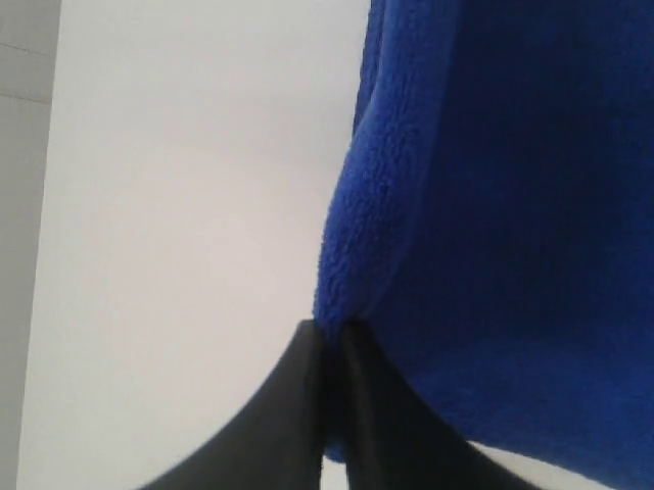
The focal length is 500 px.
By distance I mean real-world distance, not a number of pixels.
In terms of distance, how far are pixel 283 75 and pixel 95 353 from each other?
219 mm

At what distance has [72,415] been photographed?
340 millimetres

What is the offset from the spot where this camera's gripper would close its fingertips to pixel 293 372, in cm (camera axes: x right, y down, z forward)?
(-0.7, -0.5, -2.9)

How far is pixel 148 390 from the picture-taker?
292mm

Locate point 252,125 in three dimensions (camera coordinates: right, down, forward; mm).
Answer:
(-36, -48, 249)

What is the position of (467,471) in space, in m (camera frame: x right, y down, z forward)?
(0.018, 0.031, 0.063)

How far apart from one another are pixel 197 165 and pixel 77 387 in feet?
0.597

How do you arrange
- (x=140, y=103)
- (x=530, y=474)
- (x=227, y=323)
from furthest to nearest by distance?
(x=140, y=103)
(x=227, y=323)
(x=530, y=474)

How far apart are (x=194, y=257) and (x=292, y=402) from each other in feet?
0.664

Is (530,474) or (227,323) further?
(227,323)

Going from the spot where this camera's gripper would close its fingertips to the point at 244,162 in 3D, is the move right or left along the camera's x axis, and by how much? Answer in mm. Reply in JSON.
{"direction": "left", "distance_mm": 42}

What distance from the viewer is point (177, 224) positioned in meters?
0.282

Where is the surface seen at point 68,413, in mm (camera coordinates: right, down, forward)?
(-173, 129, 343)

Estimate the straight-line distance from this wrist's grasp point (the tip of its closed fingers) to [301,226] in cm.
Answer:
11.3

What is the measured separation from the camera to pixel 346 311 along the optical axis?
0.111 metres

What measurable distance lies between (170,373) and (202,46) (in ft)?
0.591

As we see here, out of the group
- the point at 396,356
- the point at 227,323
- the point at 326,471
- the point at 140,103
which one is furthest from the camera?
the point at 140,103

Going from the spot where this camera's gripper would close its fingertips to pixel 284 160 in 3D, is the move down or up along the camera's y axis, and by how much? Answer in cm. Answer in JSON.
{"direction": "up", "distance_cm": 6.1}

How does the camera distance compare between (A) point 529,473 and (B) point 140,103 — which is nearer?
(A) point 529,473

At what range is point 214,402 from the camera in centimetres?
25.9

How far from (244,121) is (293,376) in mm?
184

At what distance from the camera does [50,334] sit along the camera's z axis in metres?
0.359

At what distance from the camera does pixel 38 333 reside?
367mm

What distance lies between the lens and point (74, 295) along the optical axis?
343 millimetres

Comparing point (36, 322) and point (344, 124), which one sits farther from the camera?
point (36, 322)

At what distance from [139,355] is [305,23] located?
0.208 m

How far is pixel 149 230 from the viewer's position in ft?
0.972
